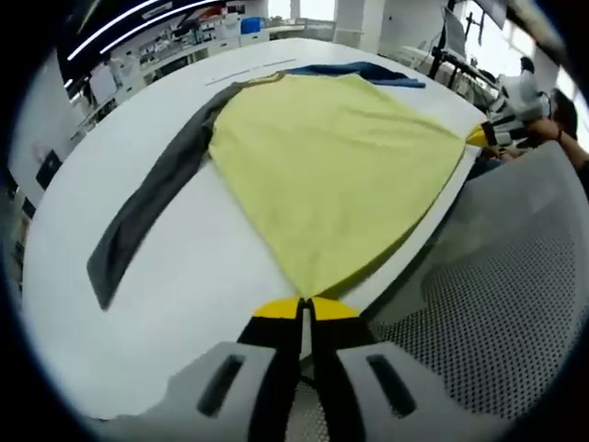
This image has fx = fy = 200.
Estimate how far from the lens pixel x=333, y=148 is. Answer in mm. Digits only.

225

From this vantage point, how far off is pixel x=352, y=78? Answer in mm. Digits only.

337

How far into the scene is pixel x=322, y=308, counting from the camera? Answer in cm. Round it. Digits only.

9

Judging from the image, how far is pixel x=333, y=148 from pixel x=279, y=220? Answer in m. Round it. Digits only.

0.11

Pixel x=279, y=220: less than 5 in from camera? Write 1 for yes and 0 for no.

0

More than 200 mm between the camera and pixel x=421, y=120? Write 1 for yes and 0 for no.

1

